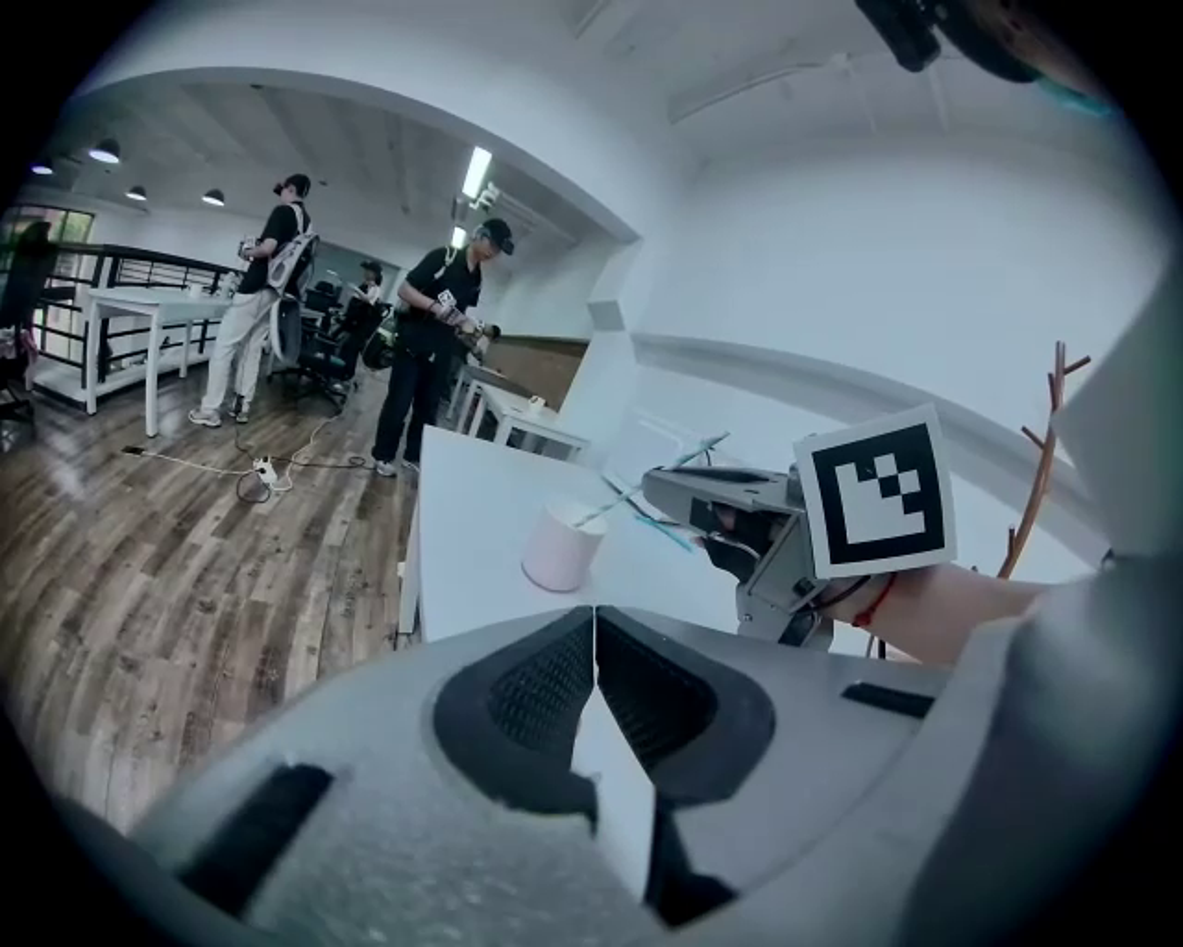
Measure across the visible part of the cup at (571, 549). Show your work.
Physical span ≈ 7.6 cm
Endpoints: (532, 533), (593, 559)
Apparent span = sqrt((593 - 532)^2 + (559 - 533)^2) = 66 px
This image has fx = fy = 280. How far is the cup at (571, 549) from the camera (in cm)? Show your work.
Depth = focal length * physical span / apparent span = 280 * 7.6 / 66 = 32.2 cm
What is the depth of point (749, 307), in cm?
107.6
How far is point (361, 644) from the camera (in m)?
0.665
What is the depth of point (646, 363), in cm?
169.9
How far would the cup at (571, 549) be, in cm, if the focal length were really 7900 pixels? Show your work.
Depth = focal length * physical span / apparent span = 7900 * 7.6 / 66 = 909.7 cm
